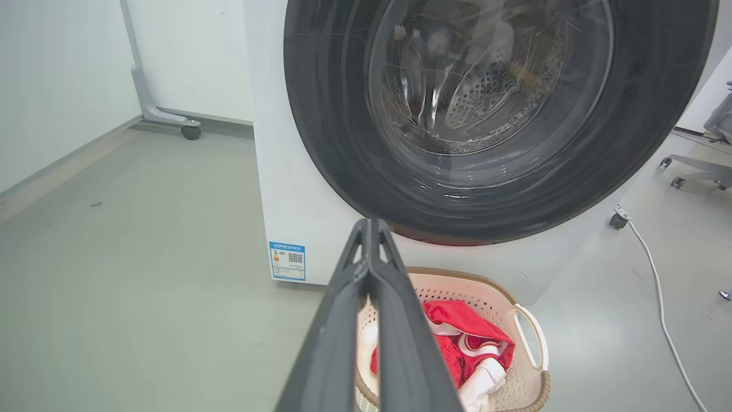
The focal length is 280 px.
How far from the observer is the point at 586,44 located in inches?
12.40

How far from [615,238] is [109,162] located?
167.2 centimetres

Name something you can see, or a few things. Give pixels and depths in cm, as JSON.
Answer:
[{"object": "basket", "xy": [517, 366], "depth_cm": 44.2}]

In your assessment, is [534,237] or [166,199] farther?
[166,199]

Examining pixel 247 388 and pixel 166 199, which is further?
pixel 166 199

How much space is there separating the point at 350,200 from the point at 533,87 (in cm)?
29.0

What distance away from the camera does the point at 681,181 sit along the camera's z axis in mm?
1515

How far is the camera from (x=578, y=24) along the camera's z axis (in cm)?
30.4

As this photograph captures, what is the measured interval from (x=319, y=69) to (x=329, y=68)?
10mm

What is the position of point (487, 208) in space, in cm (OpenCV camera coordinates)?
(17.9, -1.7, 41.9)

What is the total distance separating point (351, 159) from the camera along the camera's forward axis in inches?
15.12

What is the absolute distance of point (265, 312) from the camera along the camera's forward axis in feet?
1.79

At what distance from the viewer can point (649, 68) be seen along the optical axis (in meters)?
0.29

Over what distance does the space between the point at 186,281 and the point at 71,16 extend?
742mm

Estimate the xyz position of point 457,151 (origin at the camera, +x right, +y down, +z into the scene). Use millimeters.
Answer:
(134, -102, 420)

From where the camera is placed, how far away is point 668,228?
3.669 ft

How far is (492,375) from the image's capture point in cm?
43.6

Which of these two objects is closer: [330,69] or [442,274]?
[330,69]
